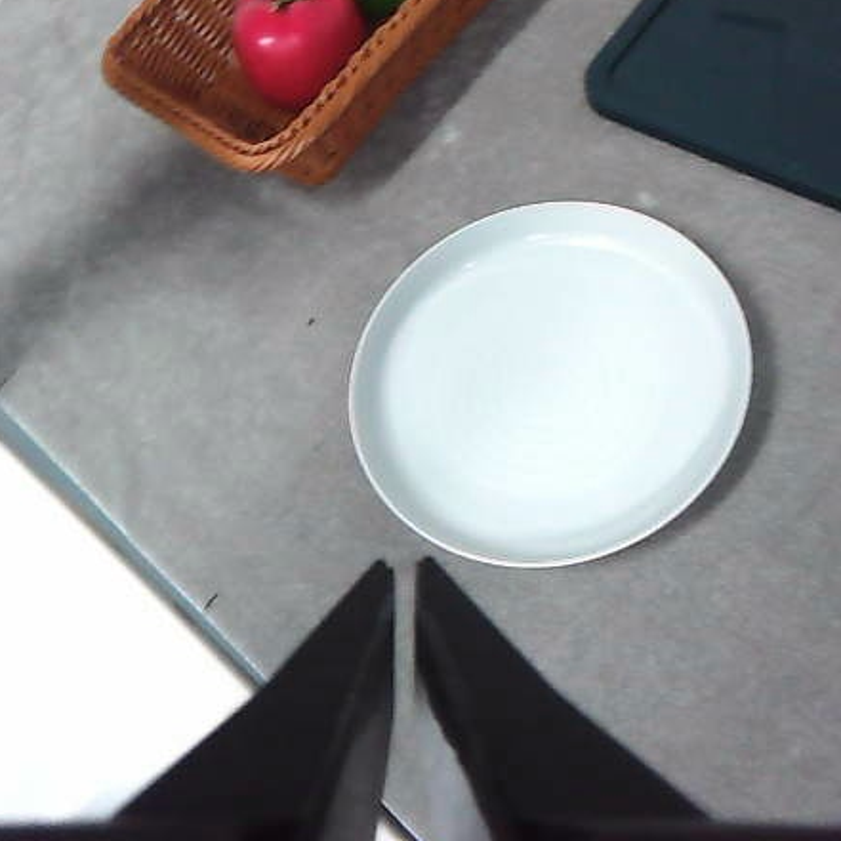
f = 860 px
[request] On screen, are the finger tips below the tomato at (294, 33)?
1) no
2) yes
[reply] 2
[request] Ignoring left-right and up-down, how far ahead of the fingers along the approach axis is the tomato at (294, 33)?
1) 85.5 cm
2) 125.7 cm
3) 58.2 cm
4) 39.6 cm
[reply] 4
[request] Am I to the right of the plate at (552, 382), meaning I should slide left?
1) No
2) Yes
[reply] 1
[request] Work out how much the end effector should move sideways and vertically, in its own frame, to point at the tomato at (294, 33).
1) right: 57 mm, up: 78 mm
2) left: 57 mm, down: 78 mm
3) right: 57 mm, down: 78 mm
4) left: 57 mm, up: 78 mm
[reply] 4
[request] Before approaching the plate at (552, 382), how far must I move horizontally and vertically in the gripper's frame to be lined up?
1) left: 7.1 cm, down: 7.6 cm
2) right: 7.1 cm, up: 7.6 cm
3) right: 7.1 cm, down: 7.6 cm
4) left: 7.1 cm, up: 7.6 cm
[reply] 3
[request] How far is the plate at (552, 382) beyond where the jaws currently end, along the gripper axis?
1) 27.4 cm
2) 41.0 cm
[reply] 1
